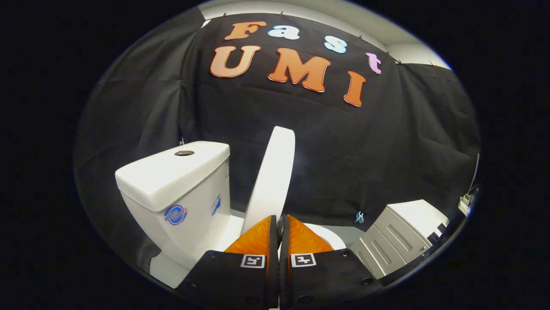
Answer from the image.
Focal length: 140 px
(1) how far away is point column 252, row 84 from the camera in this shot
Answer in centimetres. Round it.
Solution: 87 centimetres
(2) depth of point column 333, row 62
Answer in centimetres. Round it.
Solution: 79 centimetres
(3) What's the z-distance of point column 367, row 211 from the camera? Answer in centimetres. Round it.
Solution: 124 centimetres
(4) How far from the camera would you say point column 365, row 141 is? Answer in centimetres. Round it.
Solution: 103 centimetres
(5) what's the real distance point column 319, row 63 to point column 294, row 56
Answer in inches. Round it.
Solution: 8 inches
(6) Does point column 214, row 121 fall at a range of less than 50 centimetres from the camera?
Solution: no
